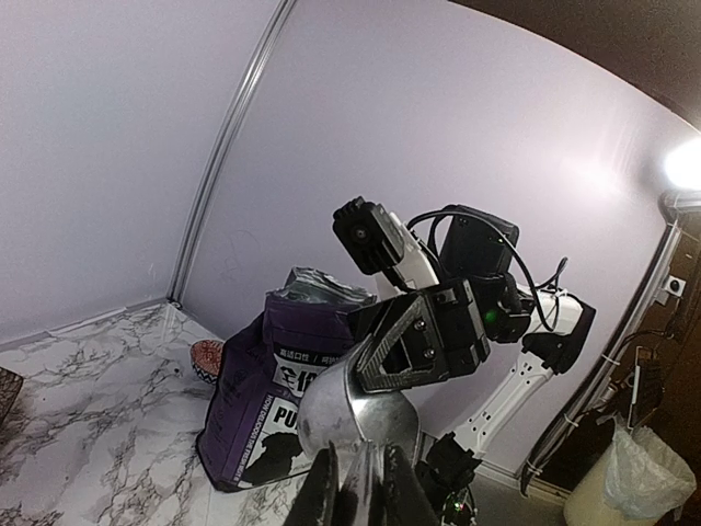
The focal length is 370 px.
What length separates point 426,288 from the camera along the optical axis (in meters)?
0.28

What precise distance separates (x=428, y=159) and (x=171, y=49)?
571mm

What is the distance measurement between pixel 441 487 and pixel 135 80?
90.5cm

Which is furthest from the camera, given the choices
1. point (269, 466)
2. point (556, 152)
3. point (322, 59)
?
point (322, 59)

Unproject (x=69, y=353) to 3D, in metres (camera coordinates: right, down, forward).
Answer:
(-0.529, 0.152, 0.525)

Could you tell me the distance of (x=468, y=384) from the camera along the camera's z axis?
773 mm

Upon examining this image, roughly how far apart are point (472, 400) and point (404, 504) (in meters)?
0.80

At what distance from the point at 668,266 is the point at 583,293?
21.2 cm

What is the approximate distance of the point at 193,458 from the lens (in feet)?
1.57

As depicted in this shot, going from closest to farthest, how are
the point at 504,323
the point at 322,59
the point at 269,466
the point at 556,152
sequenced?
the point at 504,323
the point at 269,466
the point at 556,152
the point at 322,59

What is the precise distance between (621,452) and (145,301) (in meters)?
1.12

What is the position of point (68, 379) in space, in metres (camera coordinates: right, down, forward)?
(-0.487, 0.184, 0.473)

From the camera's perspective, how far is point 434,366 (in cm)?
25.2

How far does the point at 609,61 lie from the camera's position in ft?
1.92

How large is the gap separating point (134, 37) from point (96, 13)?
9.5 centimetres

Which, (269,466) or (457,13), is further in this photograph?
(457,13)

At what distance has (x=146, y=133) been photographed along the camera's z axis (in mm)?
622

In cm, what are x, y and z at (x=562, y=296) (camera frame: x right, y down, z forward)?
(29.9, 3.8, 48.3)

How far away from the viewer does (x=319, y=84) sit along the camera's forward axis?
2.539 feet

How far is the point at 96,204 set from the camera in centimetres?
58.0

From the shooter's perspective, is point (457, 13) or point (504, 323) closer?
point (504, 323)

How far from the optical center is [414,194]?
2.465 feet

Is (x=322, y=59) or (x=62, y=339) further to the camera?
(x=322, y=59)
